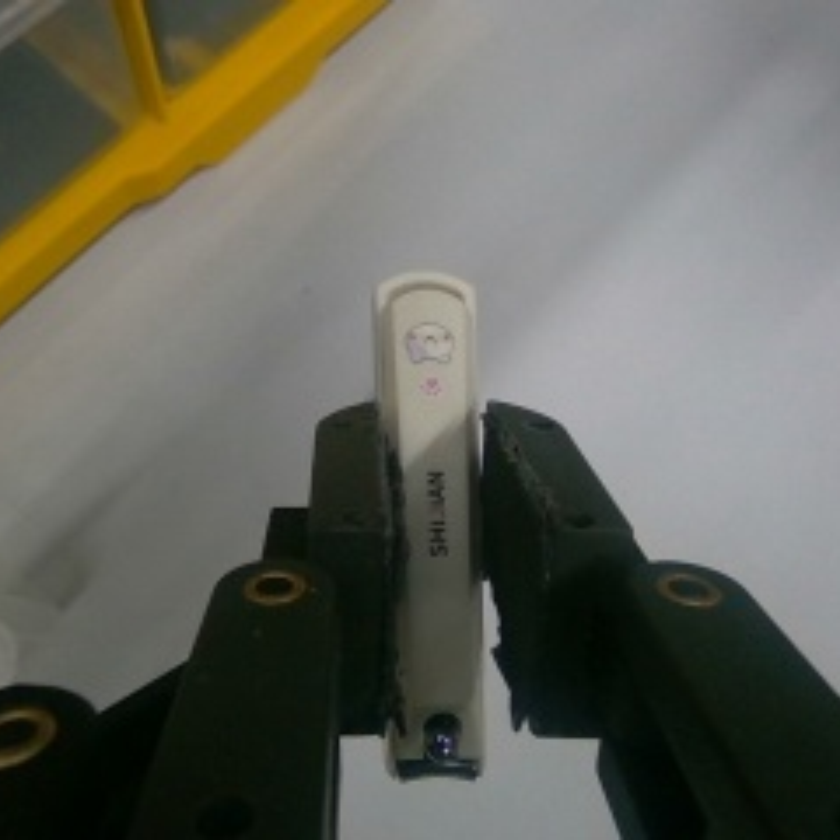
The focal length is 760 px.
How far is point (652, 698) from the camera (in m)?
0.062
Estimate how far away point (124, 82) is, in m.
0.221
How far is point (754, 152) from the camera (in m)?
0.284
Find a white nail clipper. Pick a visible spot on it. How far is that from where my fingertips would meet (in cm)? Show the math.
Where the fingertips would meet: pixel (432, 470), depth ≈ 11.4 cm
White nail clipper: pixel (425, 302), depth ≈ 9.2 cm
Forward = object depth − fingertip depth = 9.2 − 11.4 = -2.2 cm
Right of the fingertips ≈ -0.3 cm
Down from the fingertips ≈ -2.2 cm
Total distance = √(forward² + right² + down²) = √((-2.2)² + (-0.3)² + (-2.2)²) = 3.1 cm
